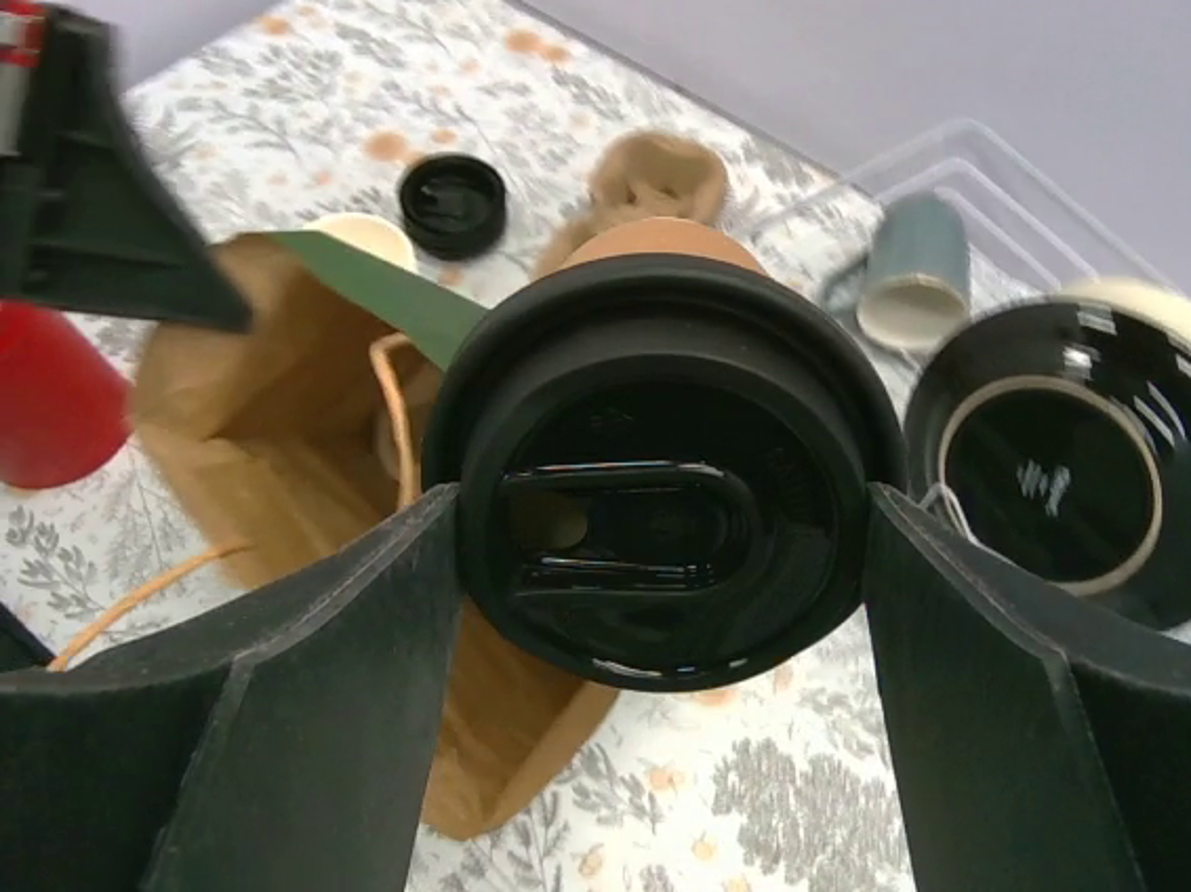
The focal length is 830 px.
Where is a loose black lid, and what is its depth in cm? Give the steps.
Location: (453, 203)
Edges: (400, 208), (506, 208)
Span in the image = 506 - 400 = 106 px
Physical span: about 8.8 cm
Distance from the camera = focal length * physical span / span in the image = 830 * 8.8 / 106 = 68.9 cm
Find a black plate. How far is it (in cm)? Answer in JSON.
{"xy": [1095, 453], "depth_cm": 47.7}
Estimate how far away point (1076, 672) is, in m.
0.07
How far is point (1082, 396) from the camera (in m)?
0.48
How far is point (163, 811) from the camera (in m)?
0.06
